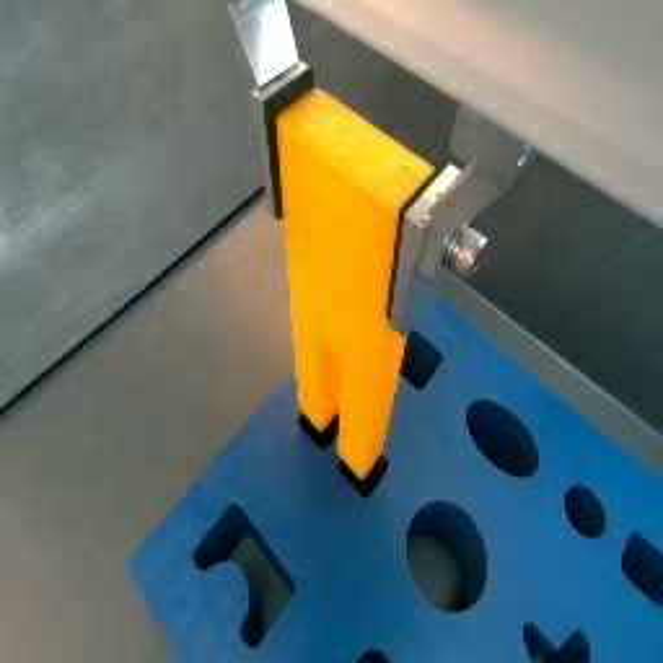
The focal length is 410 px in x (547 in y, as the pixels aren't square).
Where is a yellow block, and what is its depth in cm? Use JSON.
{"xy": [345, 286], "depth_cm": 14.4}
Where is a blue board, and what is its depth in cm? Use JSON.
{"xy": [286, 532], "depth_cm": 21.8}
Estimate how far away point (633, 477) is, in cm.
23.1
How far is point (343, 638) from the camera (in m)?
0.20
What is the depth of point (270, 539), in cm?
21.6
